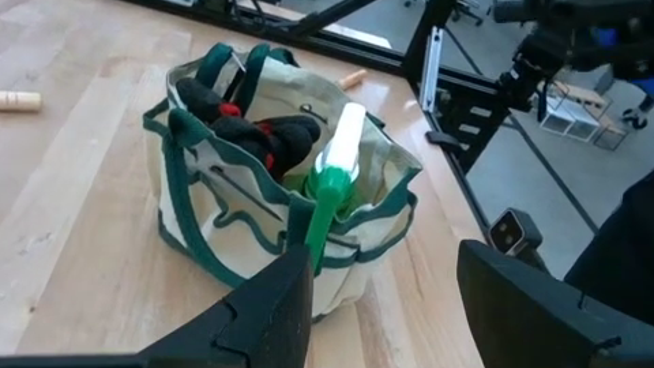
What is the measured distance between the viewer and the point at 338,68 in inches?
29.93

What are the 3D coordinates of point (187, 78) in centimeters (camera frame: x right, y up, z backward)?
(-9.5, 7.2, -30.3)

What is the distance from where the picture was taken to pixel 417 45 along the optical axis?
2.603ft

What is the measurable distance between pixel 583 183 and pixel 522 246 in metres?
2.892

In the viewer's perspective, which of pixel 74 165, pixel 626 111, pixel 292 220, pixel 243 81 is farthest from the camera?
pixel 626 111

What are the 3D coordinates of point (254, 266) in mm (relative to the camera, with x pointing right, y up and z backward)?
(-47, -53, -287)

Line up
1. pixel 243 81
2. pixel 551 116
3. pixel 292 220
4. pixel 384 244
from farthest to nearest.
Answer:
pixel 551 116 → pixel 243 81 → pixel 384 244 → pixel 292 220

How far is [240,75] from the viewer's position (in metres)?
0.329

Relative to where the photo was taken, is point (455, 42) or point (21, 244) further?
point (455, 42)

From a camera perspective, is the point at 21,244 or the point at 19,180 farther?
the point at 19,180

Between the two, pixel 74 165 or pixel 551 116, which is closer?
pixel 74 165

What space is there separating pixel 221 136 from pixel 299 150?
5.7 centimetres

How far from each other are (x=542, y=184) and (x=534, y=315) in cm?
295.4

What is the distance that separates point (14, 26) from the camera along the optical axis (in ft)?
1.769

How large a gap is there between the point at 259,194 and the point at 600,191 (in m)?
3.243

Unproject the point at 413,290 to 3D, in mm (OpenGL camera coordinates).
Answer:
(83, -102, -419)

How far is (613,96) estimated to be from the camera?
3.952 meters

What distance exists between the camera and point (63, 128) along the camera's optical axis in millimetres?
437

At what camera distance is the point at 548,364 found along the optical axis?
0.222 feet

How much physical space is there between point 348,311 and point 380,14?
399.0 centimetres

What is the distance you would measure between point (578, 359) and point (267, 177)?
20.7 centimetres

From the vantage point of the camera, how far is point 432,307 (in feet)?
1.349

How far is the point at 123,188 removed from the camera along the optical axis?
1.324 ft
